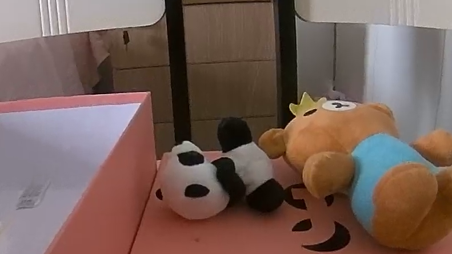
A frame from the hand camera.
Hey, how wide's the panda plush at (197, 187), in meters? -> 0.07 meters.
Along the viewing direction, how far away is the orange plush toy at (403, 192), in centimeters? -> 25 centimeters.
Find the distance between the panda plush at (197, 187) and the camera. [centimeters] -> 33 centimeters.
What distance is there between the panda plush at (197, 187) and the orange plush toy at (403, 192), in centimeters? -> 15 centimeters.
